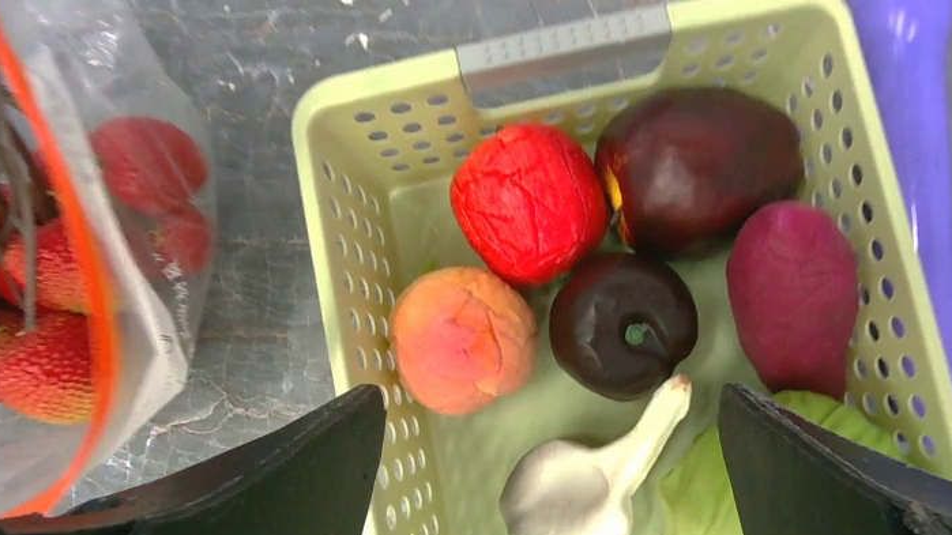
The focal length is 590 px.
[request] Viewing this photo the right way up, on which side of the red fruit at <529, 204> does the purple sweet potato at <790, 259> appear: left or right?
[reply] Right.
[request] Which way should the gripper move sideways to bump into the purple sweet potato at <790, 259>, left or right, from the camera's view?
[reply] Right.
